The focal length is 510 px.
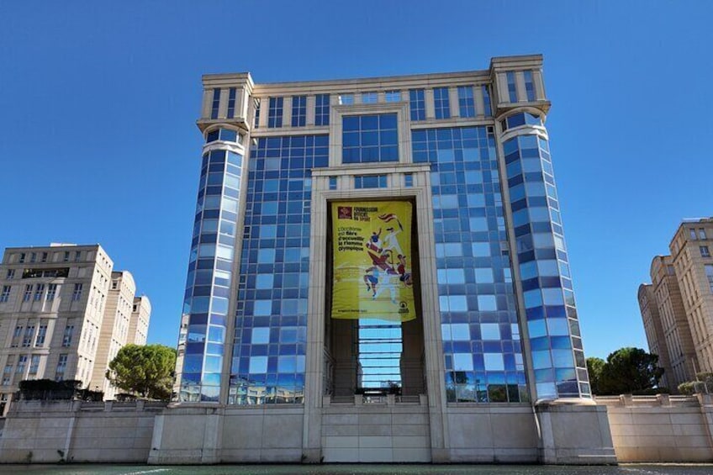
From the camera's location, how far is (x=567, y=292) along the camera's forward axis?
46625 millimetres

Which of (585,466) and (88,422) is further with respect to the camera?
(88,422)

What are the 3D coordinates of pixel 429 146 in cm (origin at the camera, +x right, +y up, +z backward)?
(794, 992, -5528)

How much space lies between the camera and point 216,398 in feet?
150

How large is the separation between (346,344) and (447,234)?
18803mm

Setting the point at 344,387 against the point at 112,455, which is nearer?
the point at 112,455

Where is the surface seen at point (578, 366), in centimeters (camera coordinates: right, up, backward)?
(1918, -1121, -4381)

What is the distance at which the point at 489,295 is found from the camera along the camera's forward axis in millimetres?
48344

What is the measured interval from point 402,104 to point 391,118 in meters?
2.06

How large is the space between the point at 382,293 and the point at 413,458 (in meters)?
14.9

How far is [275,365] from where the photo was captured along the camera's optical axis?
47531mm

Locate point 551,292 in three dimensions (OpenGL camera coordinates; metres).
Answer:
(17.85, -5.01, -46.41)

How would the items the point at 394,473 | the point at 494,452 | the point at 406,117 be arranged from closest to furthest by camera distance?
the point at 394,473 → the point at 494,452 → the point at 406,117

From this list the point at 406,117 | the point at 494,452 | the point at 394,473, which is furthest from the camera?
the point at 406,117

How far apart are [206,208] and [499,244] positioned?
30.1 meters

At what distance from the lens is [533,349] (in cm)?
4531

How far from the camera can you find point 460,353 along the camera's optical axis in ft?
153

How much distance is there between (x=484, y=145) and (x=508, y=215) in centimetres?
881

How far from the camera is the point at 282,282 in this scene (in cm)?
5075

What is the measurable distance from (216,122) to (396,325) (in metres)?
31.2

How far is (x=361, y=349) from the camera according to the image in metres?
59.8

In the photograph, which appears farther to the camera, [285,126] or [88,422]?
[285,126]

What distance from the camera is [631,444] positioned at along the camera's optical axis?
42.4m
